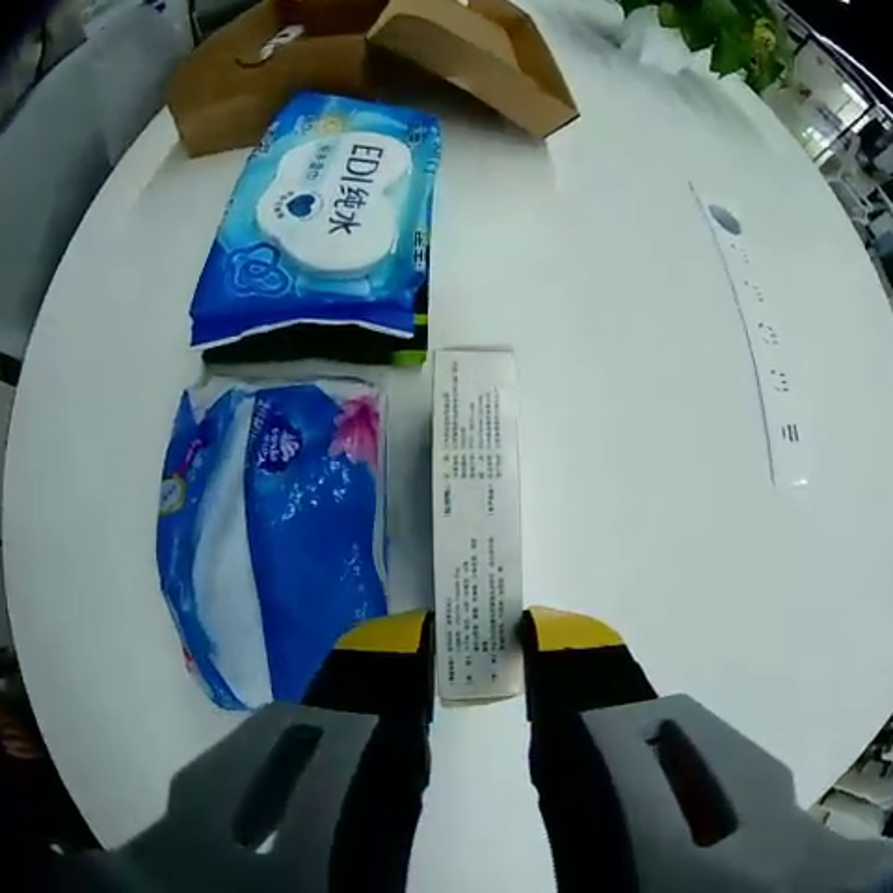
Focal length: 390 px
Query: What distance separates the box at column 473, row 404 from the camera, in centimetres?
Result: It's about 12.5 centimetres away.
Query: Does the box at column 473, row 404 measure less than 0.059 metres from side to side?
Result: Yes.
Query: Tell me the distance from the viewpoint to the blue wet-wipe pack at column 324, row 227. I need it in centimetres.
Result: It's about 15.1 centimetres away.
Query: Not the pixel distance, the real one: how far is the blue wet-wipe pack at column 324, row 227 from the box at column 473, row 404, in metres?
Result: Looks like 0.113 metres.
